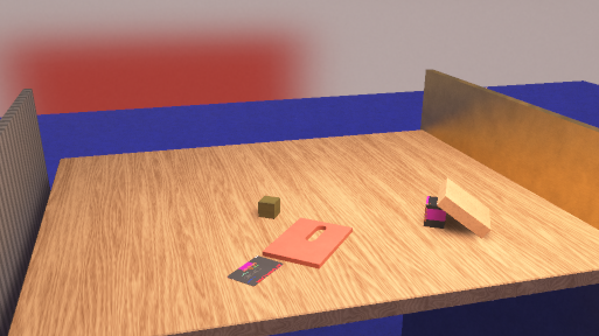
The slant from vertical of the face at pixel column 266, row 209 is 1 degree.
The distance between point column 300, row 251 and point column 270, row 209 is 16 centimetres.
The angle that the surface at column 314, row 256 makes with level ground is 1 degree.
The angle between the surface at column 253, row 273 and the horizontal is 0 degrees.
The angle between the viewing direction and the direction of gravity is 71 degrees.
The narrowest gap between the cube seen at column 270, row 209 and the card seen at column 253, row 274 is 15 centimetres.
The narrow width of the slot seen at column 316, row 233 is 2 centimetres.
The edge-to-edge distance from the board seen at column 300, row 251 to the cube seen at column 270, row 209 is 5 centimetres.
